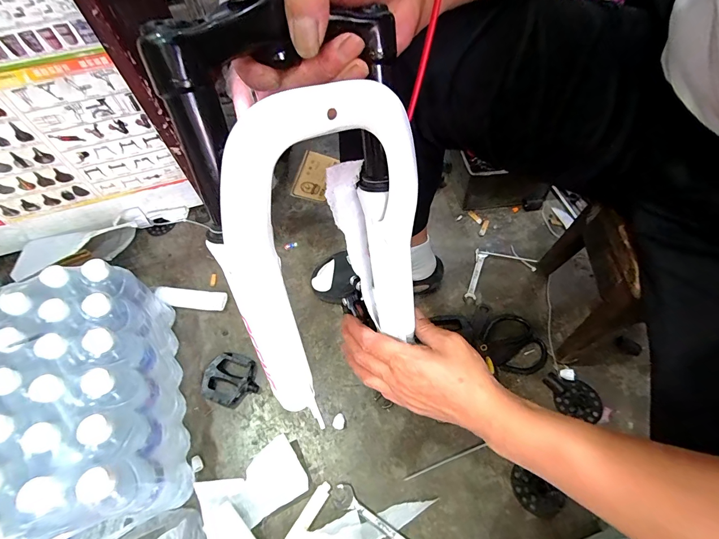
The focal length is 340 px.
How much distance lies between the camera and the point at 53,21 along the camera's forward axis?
510 mm

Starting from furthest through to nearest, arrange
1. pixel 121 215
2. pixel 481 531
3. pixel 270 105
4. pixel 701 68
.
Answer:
pixel 121 215
pixel 481 531
pixel 701 68
pixel 270 105

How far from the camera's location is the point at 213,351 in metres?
0.68

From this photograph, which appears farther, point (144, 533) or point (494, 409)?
point (144, 533)

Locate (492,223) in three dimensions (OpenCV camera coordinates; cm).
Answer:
(31.7, -11.0, 81.1)

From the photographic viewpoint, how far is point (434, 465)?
543mm

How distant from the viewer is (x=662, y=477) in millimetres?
229

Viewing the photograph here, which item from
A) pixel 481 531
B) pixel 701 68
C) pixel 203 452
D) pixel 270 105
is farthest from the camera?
pixel 203 452

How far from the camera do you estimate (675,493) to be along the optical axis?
0.726 ft

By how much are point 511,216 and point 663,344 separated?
1.738 ft

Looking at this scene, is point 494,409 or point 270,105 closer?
point 270,105

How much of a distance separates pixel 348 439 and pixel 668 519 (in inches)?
17.44

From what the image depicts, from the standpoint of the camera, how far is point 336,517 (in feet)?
1.68

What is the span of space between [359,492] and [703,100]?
2.039 feet

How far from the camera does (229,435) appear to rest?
596 mm

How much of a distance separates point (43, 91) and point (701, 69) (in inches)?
34.46

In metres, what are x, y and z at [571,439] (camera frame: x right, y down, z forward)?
(0.162, 0.130, 0.259)

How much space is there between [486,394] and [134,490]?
43.1 centimetres

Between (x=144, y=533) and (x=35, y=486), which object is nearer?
(x=35, y=486)

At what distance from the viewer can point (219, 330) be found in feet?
2.30

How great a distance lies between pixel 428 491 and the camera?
525mm

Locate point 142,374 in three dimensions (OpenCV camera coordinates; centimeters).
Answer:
(-33.1, 16.0, 51.7)

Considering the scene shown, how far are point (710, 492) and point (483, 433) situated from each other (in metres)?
0.14
